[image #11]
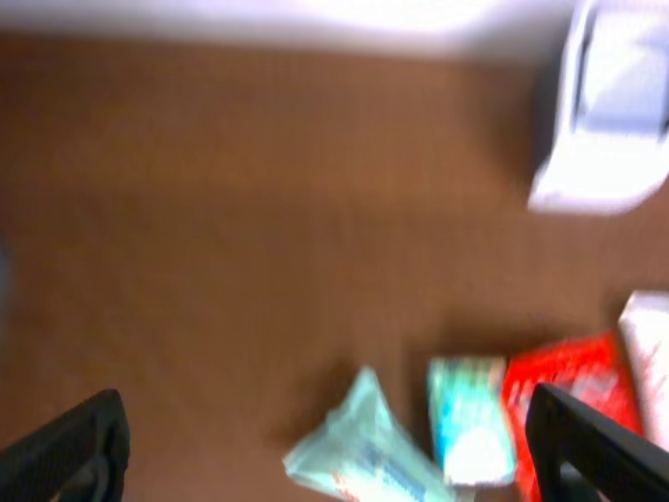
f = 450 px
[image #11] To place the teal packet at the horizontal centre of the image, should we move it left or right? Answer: Left
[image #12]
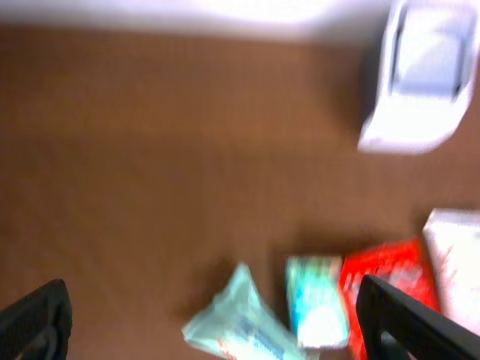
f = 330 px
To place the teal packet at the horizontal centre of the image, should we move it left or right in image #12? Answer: Left
